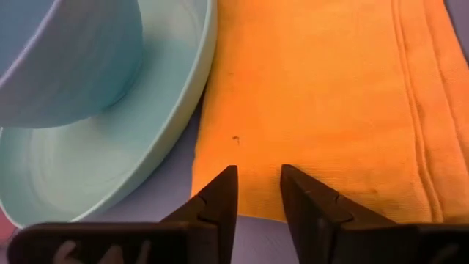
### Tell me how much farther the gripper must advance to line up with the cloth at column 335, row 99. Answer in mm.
about 7 mm

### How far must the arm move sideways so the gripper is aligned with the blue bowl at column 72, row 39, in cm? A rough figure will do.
9 cm left

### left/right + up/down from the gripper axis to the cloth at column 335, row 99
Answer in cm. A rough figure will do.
3 cm right and 3 cm up

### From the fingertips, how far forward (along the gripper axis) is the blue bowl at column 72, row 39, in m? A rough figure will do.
about 0.03 m

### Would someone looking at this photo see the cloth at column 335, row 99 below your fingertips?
no

